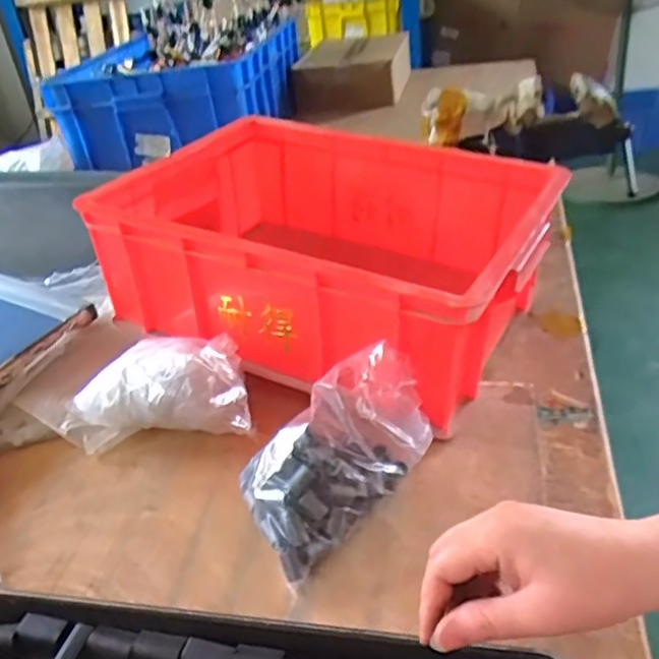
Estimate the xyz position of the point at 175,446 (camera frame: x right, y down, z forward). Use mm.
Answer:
(-136, 104, 577)

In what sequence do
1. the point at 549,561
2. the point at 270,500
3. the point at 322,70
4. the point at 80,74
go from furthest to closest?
the point at 322,70 → the point at 80,74 → the point at 270,500 → the point at 549,561

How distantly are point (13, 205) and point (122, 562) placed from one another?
0.872m

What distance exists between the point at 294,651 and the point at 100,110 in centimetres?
110.9

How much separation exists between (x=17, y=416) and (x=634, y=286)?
1.920 metres

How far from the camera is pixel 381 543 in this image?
1.548ft

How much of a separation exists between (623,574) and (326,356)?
30.2 cm

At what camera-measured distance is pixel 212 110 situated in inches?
46.95

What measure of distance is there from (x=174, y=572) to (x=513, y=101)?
76.7cm

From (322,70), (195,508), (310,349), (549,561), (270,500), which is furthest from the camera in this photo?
(322,70)

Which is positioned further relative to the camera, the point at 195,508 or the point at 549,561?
the point at 195,508

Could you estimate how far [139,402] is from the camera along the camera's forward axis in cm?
55.0

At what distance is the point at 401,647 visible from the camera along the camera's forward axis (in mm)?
386

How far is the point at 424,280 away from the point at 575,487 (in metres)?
0.352

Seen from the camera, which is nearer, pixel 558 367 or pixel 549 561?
pixel 549 561

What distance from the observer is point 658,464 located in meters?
1.464

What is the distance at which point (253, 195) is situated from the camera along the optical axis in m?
0.837

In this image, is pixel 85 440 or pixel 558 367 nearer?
pixel 85 440

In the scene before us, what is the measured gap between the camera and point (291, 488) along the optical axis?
1.461ft

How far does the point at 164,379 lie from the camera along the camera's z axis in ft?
1.771

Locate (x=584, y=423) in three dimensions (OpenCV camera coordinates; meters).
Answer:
(0.222, 0.082, 0.568)

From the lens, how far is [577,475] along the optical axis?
0.522 m

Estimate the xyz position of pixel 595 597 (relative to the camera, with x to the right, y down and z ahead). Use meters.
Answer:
(0.129, 0.130, 0.317)
